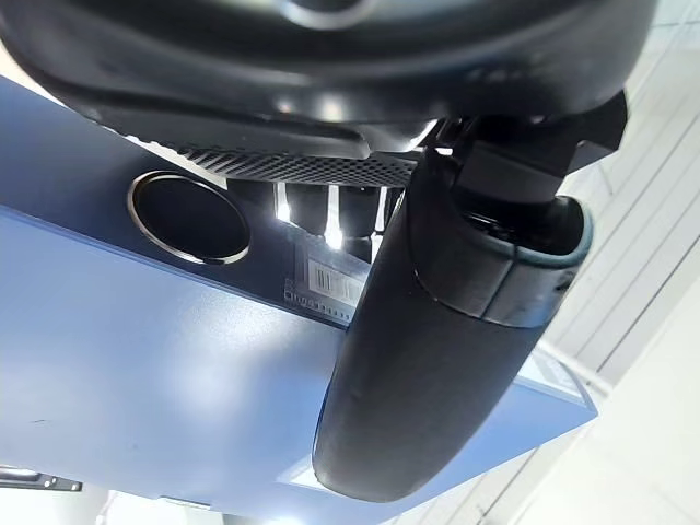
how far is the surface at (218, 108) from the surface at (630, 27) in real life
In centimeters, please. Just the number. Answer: 5.7
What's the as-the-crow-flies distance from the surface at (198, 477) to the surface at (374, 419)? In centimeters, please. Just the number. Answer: 15.8
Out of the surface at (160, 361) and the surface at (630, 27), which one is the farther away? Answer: surface at (160, 361)
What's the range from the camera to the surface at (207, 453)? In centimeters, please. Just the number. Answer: 16.0
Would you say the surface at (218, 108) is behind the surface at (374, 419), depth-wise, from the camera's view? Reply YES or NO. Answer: NO.
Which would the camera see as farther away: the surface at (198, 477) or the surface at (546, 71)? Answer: surface at (198, 477)
